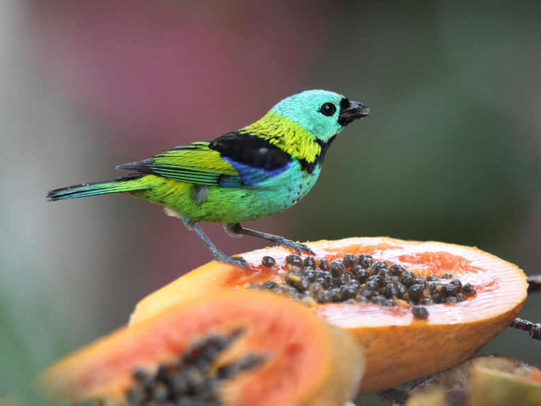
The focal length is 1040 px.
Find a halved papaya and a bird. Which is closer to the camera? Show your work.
Halved papaya: pixel (380, 315), depth ≈ 34.9 cm
Bird: pixel (239, 169), depth ≈ 45.8 cm
Depths: 34.9 < 45.8
Closer to the camera: halved papaya
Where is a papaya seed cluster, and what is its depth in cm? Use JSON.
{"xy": [364, 283], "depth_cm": 38.6}
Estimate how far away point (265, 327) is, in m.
0.321
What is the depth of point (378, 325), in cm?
34.0
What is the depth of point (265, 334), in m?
0.318
